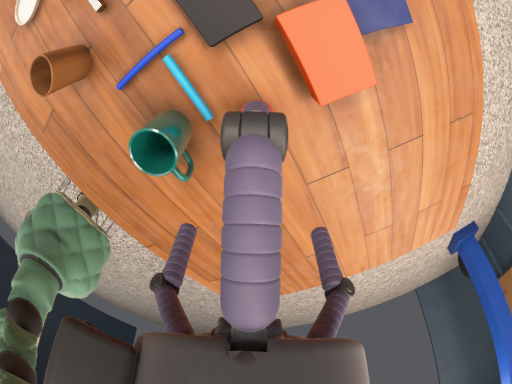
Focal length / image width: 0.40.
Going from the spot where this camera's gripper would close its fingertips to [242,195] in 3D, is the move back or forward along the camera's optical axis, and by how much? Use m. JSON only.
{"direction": "back", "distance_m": 0.091}

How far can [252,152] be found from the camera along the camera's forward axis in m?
0.043

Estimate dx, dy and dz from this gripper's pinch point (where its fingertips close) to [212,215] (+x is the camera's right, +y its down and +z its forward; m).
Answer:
(-0.096, 0.047, 0.315)

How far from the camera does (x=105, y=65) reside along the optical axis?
8.90 inches

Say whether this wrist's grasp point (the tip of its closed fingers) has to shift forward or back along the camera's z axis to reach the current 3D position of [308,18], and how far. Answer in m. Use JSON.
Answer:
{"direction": "forward", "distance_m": 0.036}

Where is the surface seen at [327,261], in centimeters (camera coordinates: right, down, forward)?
(4.6, 4.5, 12.1)

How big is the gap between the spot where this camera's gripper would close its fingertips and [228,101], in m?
0.214

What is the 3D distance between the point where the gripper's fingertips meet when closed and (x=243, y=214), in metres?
0.092

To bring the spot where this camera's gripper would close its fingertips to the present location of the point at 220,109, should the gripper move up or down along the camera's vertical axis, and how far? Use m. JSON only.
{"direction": "up", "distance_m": 0.133}

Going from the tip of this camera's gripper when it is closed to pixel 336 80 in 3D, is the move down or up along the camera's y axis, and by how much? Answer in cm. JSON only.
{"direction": "up", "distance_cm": 14.6}

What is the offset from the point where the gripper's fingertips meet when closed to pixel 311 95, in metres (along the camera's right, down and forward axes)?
(0.083, -0.148, 0.139)

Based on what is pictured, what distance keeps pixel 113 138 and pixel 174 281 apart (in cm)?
34.2

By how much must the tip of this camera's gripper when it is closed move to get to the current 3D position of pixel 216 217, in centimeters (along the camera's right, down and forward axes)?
(-8.8, 5.1, 32.0)

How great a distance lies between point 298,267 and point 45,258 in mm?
766

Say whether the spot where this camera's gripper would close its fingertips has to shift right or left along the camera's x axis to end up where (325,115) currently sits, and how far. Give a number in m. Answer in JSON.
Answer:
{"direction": "right", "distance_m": 0.112}

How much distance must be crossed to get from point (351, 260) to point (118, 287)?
168.43 inches

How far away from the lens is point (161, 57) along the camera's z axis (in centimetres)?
23.4

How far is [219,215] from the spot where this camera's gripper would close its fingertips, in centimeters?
32.8

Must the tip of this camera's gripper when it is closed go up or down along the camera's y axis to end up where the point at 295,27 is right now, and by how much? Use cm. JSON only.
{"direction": "up", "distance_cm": 19.3}

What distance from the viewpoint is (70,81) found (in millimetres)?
192
